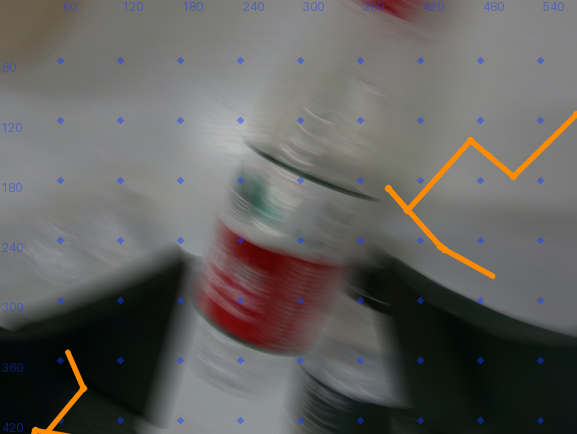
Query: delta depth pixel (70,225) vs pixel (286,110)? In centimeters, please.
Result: 9.7cm
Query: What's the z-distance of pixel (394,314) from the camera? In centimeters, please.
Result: 12.2cm
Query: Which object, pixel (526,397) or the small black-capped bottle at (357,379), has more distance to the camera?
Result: The small black-capped bottle at (357,379)
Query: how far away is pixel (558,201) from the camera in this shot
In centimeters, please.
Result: 18.2cm
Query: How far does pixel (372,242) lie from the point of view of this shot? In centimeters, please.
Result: 20.9cm
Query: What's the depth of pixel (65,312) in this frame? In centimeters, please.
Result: 8.2cm
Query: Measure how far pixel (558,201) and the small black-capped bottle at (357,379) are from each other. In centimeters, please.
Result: 13.8cm
